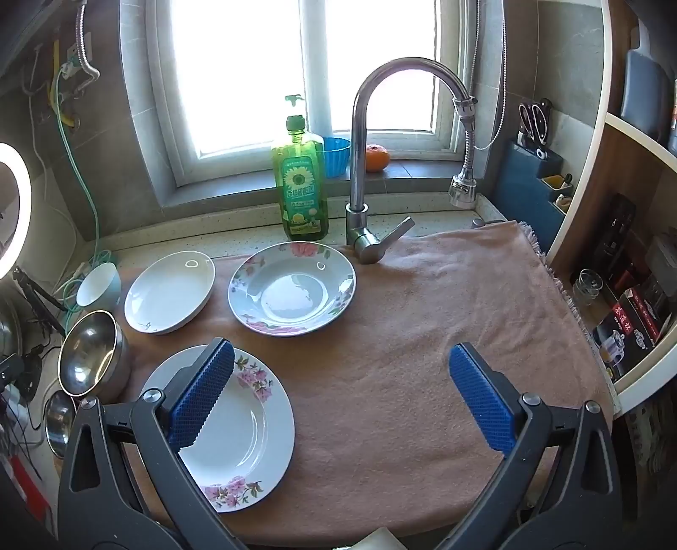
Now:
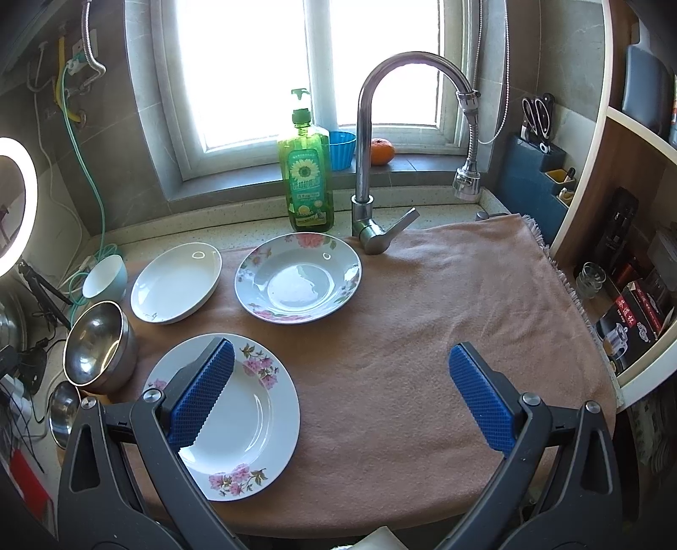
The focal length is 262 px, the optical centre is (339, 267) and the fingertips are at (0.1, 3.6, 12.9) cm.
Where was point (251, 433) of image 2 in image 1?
[245, 446]
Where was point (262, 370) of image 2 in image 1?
[256, 383]
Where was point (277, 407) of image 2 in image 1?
[271, 421]
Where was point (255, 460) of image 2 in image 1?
[250, 472]
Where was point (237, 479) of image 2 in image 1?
[232, 491]
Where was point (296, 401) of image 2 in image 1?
[290, 414]
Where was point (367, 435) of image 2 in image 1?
[362, 447]
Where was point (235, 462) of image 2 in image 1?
[231, 474]
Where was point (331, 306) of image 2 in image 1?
[325, 318]
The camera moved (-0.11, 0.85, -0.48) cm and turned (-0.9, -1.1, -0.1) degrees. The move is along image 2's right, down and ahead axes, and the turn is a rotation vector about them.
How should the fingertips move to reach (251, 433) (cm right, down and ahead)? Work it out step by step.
Same point in image 1: (245, 446)
Lens distortion: too large to triangulate
Depth by eye ≈ 22.5 cm
Right of the camera ≈ -9.4 cm
Down from the camera ≈ 17.7 cm
Offset = (right, down, depth) − fingertips = (-9.4, 17.7, 22.5) − (0.1, 3.6, 12.9) = (-9.5, 14.1, 9.6) cm
Between the fingers? no
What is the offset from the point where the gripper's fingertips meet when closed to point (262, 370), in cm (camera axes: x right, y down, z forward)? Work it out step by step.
Same point in image 1: (256, 383)
Lens distortion: too large to triangulate
Depth by eye ≈ 26.6 cm
Right of the camera ≈ -8.6 cm
Down from the camera ≈ 11.5 cm
Offset = (right, down, depth) − fingertips = (-8.6, 11.5, 26.6) − (0.1, 3.6, 12.9) = (-8.7, 7.9, 13.7) cm
Between the fingers? no
